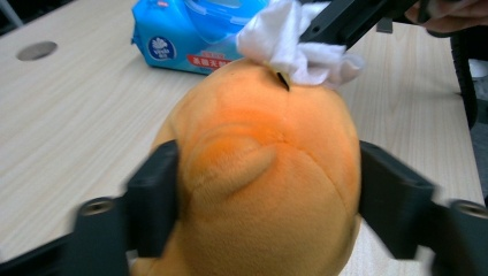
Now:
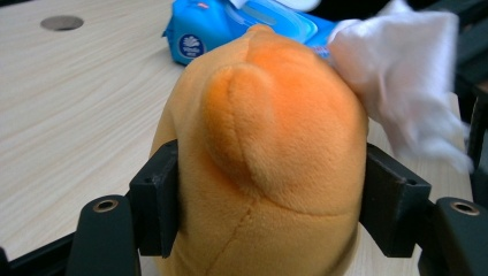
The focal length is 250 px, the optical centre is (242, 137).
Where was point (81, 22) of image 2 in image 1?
[55, 45]
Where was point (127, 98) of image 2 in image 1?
[109, 113]
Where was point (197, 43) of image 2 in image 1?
[165, 43]
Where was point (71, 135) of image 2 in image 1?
[62, 160]
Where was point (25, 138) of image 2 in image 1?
[20, 172]
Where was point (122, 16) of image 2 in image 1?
[94, 31]
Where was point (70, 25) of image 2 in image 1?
[45, 52]
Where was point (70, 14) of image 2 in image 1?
[43, 40]
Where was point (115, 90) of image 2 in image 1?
[97, 107]
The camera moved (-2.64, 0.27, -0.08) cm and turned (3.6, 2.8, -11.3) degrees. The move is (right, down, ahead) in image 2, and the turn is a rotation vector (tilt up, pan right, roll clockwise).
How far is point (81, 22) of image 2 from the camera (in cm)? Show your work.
Match in image 1: (55, 45)
Lens distortion: small
Corrected for the turn = (55, 45) rotated by (-3.6, -2.8, 11.3) degrees = (61, 23)
Shift in x = 61 − 81 = -20 px
Pixels from centre = 61 − 242 = -181 px
Depth = (focal length × move right − pixels from centre × move ahead) / shift = (250 × (-2.64) − (-181) × (-0.08)) / (-20) = (-660 − 14.48) / (-20) = -674.48 / (-20) = 33.7 cm
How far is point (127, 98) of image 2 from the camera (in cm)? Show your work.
Match in image 1: (109, 113)
Lens distortion: small
Corrected for the turn = (109, 113) rotated by (-3.6, -2.8, 11.3) degrees = (100, 101)
Shift in x = 100 − 127 = -27 px
Pixels from centre = 100 − 242 = -142 px
Depth = (focal length × move right − pixels from centre × move ahead) / shift = (250 × (-2.64) − (-142) × (-0.08)) / (-27) = (-660 − 11.36) / (-27) = -671.36 / (-27) = 24.9 cm
